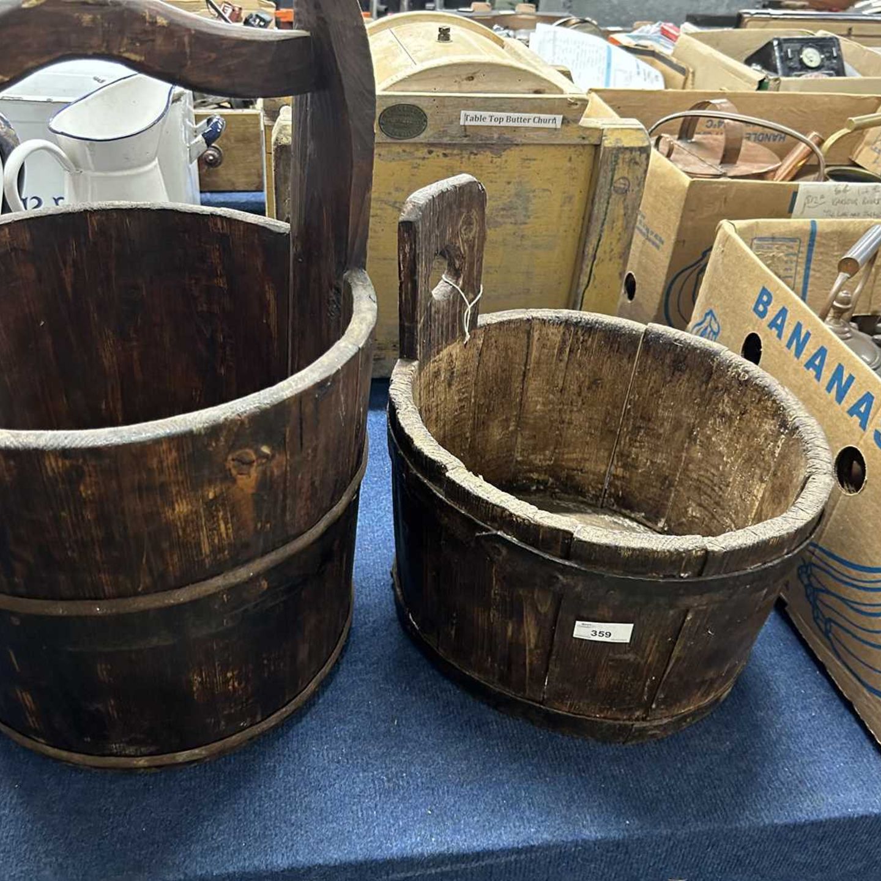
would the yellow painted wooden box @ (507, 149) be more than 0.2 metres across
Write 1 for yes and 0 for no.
1
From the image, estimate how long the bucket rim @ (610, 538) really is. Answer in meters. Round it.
Approximately 0.31 metres.
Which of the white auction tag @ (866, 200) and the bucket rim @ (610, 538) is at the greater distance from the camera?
The white auction tag.
